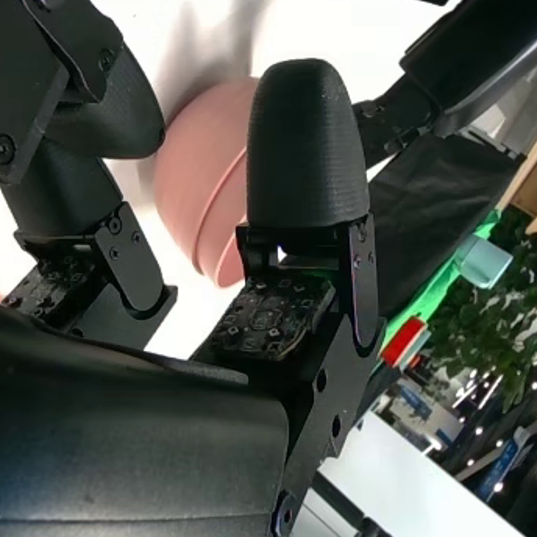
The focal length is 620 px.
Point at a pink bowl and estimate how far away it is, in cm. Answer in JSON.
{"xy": [202, 153], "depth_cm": 32.1}
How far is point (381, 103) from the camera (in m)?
0.28
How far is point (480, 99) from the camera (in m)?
0.26
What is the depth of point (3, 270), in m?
0.29
